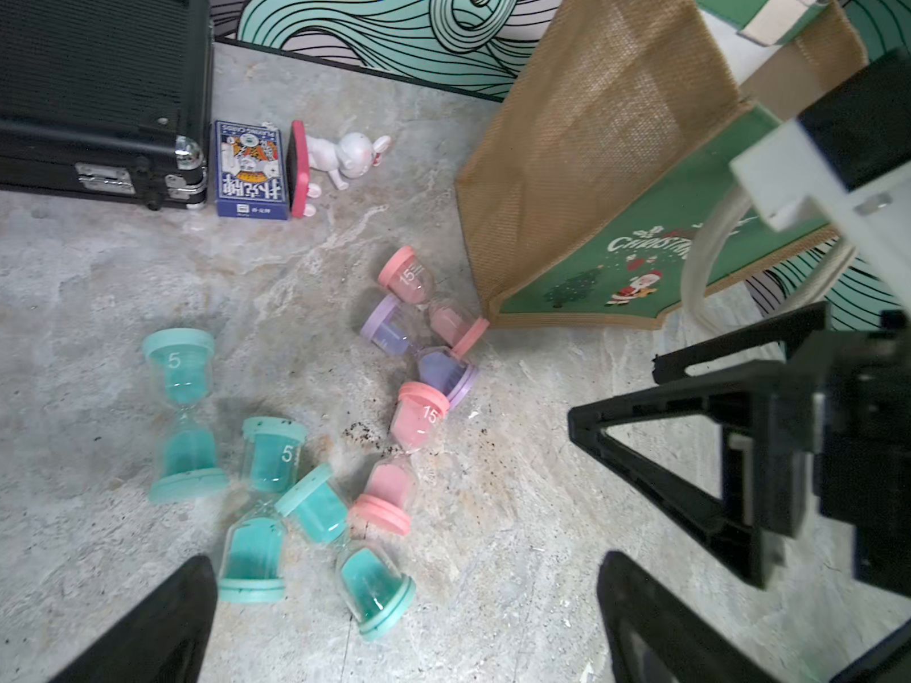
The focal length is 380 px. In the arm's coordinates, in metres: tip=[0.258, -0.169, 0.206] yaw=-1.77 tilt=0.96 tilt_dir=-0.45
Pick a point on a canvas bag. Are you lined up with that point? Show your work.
Canvas bag: pixel (624, 122)
Spot straight below the gripper: (310, 554)
Gap right in the image ≈ 0.158 m
Gap up in the image ≈ 0.241 m
Image right, in the arm's axes = (cos(yaw), sin(yaw)) = (cos(-1.77), sin(-1.77)) = (-0.198, -0.980)
Image up, in the arm's axes = (-sin(yaw), cos(yaw)) = (0.980, -0.198)
Move = gap right · image right + gap up · image up = 0.158 · (-0.198, -0.980) + 0.241 · (0.980, -0.198) = (0.205, -0.203) m
New position = tip + move = (0.258, -0.169) + (0.205, -0.203) = (0.463, -0.372) m
Distance to move = √(0.205² + (-0.203)²) = 0.289 m
Lined up (within 0.02 m)? 0.289 ≥ 0.02, so no
